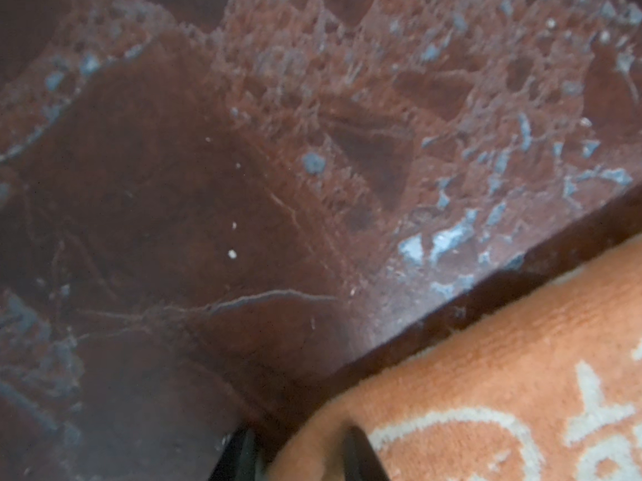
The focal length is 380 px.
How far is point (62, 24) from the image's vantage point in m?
0.074

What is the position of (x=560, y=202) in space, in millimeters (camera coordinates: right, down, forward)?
(56, -8, 93)

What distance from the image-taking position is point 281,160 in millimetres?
84

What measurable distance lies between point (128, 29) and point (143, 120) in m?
0.017

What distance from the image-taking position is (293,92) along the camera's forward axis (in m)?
0.081

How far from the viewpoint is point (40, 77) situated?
0.247ft

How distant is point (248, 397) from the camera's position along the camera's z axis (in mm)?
95

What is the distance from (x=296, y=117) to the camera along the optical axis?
0.082 meters

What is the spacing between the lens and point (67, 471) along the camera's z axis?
94 millimetres

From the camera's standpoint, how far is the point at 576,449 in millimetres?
100

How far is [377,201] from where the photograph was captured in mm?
88

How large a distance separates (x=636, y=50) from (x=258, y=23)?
0.274ft

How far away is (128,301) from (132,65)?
49 millimetres

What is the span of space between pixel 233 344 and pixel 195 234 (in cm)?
2.7

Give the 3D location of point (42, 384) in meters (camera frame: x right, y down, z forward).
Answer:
(-0.068, 0.033, 0.088)

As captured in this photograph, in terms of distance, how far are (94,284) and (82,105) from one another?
1.47 inches

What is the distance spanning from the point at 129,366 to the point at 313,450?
1.94 inches

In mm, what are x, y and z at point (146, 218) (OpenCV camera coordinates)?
(-40, -5, 83)
